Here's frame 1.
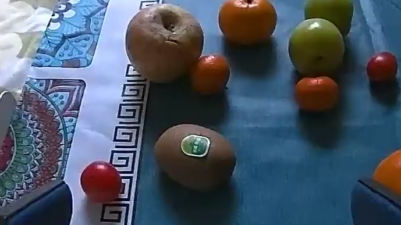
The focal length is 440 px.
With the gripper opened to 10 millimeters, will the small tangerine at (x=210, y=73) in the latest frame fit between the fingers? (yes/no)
no
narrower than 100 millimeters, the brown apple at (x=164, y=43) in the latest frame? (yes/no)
yes
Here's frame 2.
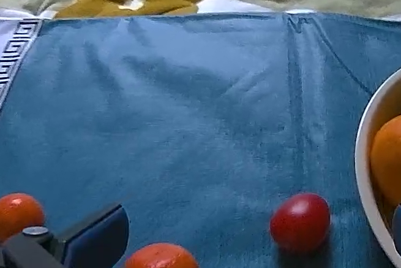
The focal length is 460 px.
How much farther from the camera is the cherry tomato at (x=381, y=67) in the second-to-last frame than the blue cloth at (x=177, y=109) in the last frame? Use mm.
76 millimeters
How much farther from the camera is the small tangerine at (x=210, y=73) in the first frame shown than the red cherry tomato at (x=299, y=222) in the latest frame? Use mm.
144 millimeters
